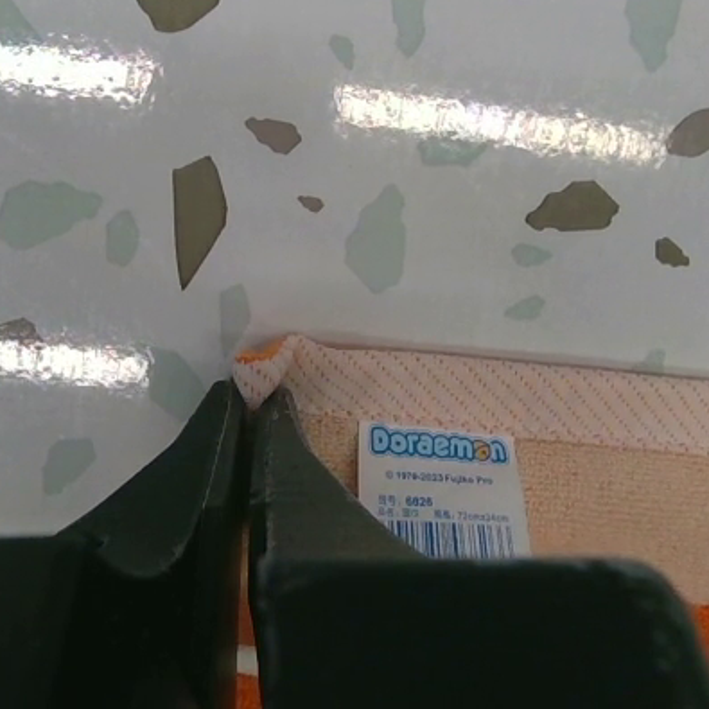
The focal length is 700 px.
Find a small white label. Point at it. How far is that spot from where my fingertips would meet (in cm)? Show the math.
Where the fingertips would meet: pixel (251, 399), depth ≈ 14.8 cm
Small white label: pixel (444, 489), depth ≈ 15.0 cm
Forward = object depth − fingertip depth = 15.0 − 14.8 = 0.2 cm
Right of the fingertips ≈ 4.1 cm
Down from the fingertips ≈ 2.0 cm
Distance = √(forward² + right² + down²) = √(0.2² + 4.1² + 2.0²) = 4.6 cm
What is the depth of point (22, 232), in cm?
14.3
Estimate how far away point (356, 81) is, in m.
0.139
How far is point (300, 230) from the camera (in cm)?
14.5
